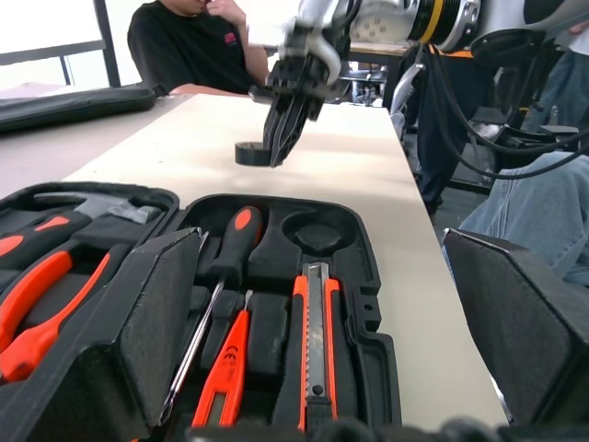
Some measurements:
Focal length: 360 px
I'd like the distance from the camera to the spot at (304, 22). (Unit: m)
0.30 m or so.
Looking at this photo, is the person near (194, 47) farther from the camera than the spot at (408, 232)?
Yes
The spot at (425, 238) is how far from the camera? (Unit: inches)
Around 12 in.
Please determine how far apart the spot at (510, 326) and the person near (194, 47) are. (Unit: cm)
127 cm or so.
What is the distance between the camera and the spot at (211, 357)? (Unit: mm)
Maybe 178 mm.
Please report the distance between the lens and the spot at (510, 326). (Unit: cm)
Maybe 7 cm.
